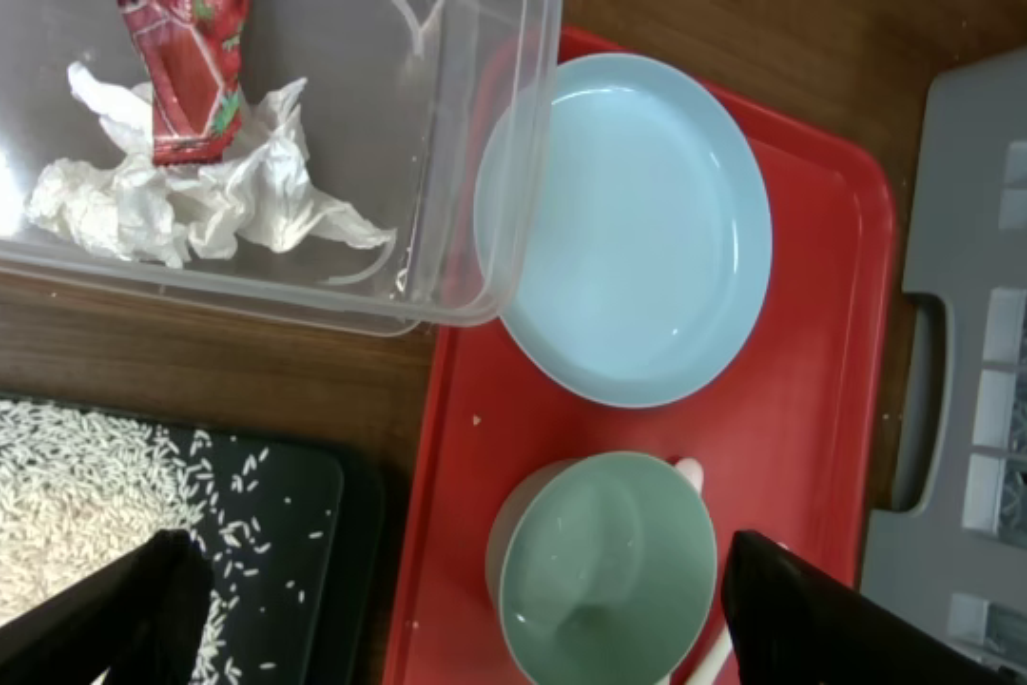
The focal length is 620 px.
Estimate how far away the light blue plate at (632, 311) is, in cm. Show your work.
Actual size ≈ 18.2 cm
Edge pixels: (611, 403), (684, 76)
Size in the image = √((684 - 611)² + (403 - 76)²) = 335 px
Depth = focal length · actual size / size in the image = 620 · 18.2 / 335 = 33.7 cm
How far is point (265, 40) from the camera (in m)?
0.276
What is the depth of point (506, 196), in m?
0.211
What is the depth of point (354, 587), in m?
0.288
